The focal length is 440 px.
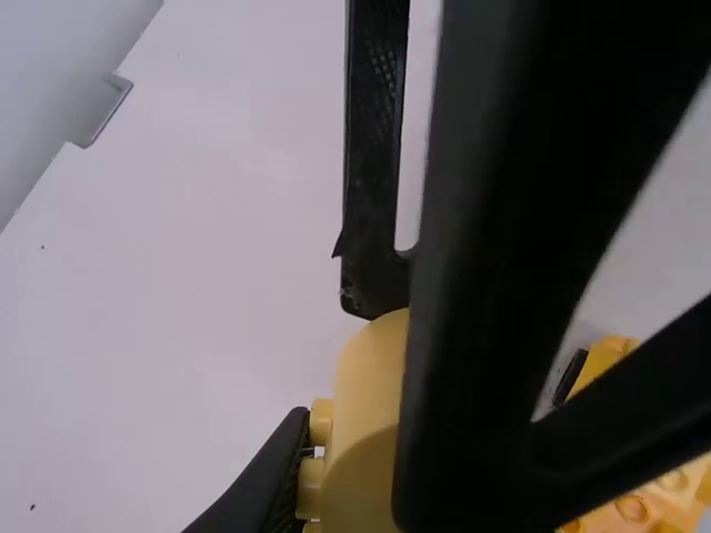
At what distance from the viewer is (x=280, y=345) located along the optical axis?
235 mm

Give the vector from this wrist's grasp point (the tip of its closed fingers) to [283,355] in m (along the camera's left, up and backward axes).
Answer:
(0.044, -0.011, -0.138)

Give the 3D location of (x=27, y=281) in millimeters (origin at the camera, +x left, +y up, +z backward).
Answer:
(247, -8, -313)

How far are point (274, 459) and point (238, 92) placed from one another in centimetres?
29.2

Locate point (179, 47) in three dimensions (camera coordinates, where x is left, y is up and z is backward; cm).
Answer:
(14.7, 17.7, -34.0)

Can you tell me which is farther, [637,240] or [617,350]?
[637,240]

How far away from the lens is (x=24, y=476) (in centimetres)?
26.1

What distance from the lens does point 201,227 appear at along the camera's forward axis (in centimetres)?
27.7

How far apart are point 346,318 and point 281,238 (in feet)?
0.21

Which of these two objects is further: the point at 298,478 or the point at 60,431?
the point at 60,431

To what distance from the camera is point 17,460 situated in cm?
26.7

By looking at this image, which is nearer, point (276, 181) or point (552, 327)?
point (552, 327)

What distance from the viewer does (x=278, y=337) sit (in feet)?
0.78

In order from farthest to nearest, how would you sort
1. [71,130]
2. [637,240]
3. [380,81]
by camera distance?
[71,130]
[637,240]
[380,81]

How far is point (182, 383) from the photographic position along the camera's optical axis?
247mm

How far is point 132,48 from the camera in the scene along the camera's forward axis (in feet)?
1.18

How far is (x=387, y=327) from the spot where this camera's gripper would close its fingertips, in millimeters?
26

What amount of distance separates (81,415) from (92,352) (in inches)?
1.51

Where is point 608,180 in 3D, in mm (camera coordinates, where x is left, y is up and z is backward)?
(-13, 5, -23)

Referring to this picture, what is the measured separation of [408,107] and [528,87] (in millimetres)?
249

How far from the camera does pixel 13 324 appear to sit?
0.997 feet

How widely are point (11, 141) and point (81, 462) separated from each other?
0.26 m

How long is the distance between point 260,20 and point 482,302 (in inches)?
14.04

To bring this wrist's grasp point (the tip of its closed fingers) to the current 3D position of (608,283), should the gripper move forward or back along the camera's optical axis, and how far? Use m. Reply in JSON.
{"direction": "forward", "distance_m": 0.100}

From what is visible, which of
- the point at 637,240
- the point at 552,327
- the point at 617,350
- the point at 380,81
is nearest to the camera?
the point at 552,327

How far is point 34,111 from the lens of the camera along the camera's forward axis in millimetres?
342

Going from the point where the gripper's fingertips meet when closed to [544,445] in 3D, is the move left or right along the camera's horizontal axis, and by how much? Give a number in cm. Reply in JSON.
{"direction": "right", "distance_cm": 1.7}
